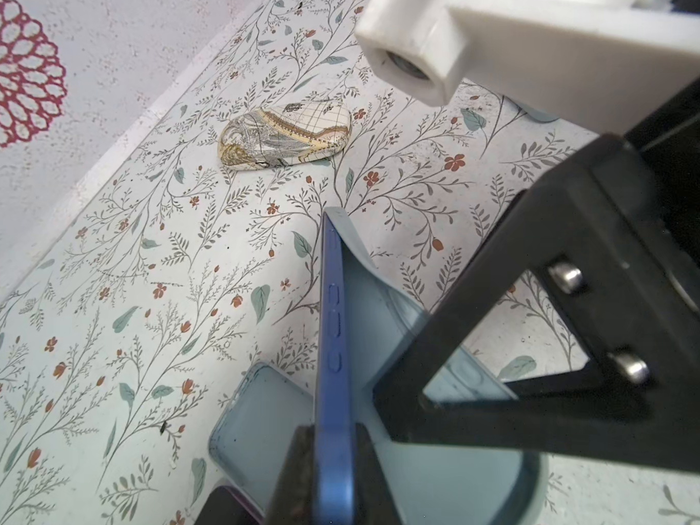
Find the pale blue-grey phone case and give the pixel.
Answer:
(381,309)

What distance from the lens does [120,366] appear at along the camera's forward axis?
12.70 inches

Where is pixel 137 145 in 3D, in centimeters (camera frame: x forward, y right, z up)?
(50.0, -32.1, 16.6)

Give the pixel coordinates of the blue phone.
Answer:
(332,314)

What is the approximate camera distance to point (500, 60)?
9.2 centimetres

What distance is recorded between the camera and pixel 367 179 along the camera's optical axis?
330 mm

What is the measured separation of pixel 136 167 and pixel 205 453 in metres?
0.385

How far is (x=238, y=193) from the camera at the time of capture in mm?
379

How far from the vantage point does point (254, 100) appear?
0.455 metres

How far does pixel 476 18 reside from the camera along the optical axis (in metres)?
0.083

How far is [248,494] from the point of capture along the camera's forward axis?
0.778ft

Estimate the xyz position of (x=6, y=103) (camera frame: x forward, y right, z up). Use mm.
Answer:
(406, -431, 188)

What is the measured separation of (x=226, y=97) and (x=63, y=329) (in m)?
0.339

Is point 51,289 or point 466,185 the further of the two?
point 51,289

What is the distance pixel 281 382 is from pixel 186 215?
23.1cm

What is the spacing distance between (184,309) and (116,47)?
0.410 metres

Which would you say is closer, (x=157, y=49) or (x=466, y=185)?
(x=466, y=185)

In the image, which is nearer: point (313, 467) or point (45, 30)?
point (313, 467)

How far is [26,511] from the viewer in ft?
0.937
